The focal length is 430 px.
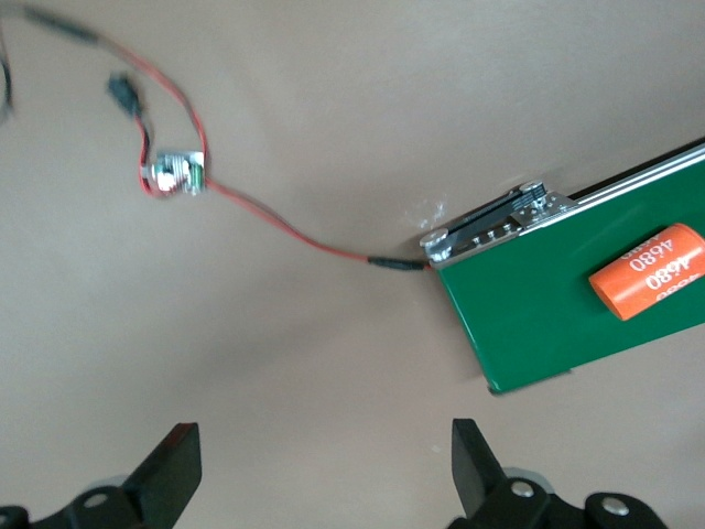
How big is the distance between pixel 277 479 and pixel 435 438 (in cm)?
22.6

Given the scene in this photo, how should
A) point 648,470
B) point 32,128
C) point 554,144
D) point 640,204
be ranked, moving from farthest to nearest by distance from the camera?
point 648,470
point 32,128
point 554,144
point 640,204

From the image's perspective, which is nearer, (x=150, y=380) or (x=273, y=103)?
(x=273, y=103)

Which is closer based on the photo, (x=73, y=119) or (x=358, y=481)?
(x=73, y=119)

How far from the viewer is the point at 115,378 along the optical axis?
54.4cm

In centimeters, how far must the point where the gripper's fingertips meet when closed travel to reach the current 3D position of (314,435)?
41.8

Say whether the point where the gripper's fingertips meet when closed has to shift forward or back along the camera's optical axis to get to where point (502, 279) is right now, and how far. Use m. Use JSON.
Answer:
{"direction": "forward", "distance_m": 0.222}

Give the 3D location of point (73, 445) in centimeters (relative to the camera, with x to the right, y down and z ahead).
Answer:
(-39.4, 24.6, 58.9)

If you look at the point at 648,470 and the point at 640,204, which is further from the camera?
the point at 648,470

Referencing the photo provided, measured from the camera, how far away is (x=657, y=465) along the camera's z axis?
52.9 centimetres

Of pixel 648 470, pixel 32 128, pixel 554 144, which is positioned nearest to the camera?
pixel 554 144

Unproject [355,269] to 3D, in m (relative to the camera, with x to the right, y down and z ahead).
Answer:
(-0.001, 0.000, 0.467)

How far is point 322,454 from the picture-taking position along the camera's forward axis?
22.07 inches

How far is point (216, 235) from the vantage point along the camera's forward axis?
18.29 inches

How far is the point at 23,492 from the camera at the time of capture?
0.63m

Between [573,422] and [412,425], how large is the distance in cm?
19.5

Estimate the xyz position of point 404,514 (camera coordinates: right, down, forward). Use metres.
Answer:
(0.068, 0.339, 0.587)

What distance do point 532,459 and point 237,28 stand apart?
23.24 inches

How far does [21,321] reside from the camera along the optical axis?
52.3 cm

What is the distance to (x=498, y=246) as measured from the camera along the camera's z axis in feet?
1.24

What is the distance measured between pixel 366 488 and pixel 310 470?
0.265ft

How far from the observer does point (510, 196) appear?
0.40 meters

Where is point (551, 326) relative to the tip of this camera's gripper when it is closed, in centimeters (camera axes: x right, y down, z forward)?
(19.4, -0.8, 23.4)

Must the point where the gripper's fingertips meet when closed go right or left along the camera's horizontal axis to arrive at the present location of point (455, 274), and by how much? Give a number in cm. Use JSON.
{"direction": "right", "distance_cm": 10.1}

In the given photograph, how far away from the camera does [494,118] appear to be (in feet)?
1.32

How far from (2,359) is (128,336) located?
181mm

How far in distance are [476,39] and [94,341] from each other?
0.54 m
